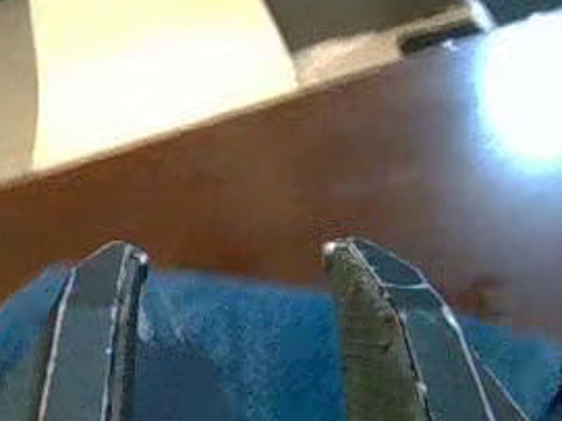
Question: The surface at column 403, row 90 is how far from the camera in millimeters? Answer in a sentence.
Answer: The surface at column 403, row 90 lies at roughly 550 millimeters from the camera.

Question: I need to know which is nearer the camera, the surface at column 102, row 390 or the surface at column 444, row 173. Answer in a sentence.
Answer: For the surface at column 102, row 390 versus the surface at column 444, row 173, closer to the camera is the surface at column 102, row 390.

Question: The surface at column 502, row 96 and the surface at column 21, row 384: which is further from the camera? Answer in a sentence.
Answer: Checking the surface at column 502, row 96 against the surface at column 21, row 384, the farther from the camera turns out to be the surface at column 502, row 96.

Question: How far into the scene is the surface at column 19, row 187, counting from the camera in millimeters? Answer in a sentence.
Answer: The surface at column 19, row 187 sits 566 millimeters from the camera.

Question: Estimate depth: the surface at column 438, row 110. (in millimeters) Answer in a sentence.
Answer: Along the camera's viewing axis, the surface at column 438, row 110 is 523 millimeters out.

